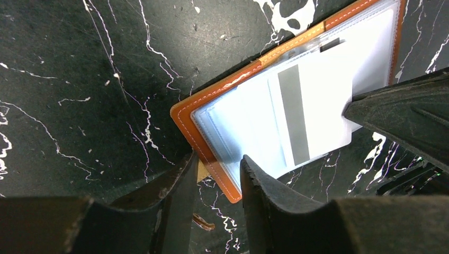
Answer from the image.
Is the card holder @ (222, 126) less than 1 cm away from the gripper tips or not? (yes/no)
no
